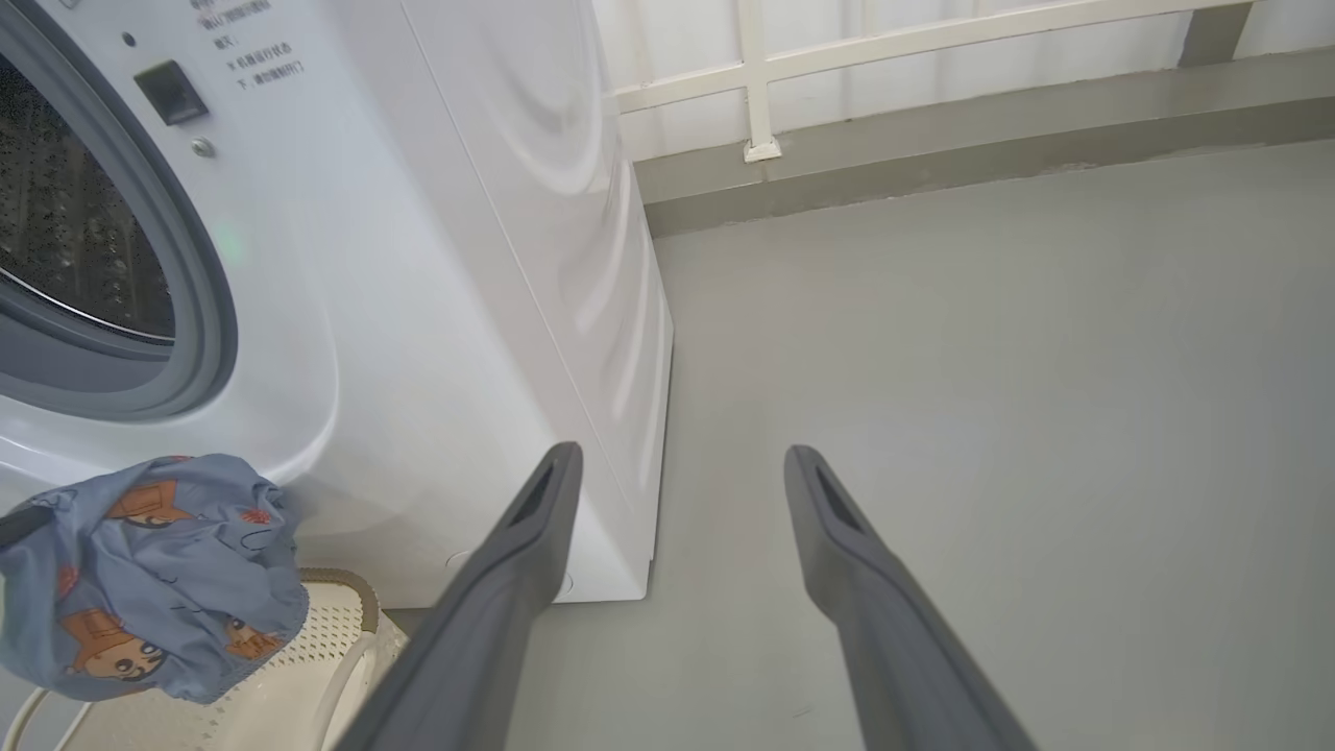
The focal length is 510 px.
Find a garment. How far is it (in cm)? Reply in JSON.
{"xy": [154, 592], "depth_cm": 27.3}
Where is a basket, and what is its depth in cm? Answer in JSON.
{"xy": [289, 707], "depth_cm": 47.9}
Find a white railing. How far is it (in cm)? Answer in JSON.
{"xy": [850, 50], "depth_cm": 85.6}
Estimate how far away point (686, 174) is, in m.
1.003
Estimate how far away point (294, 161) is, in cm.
20.2
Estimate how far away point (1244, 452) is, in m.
0.432
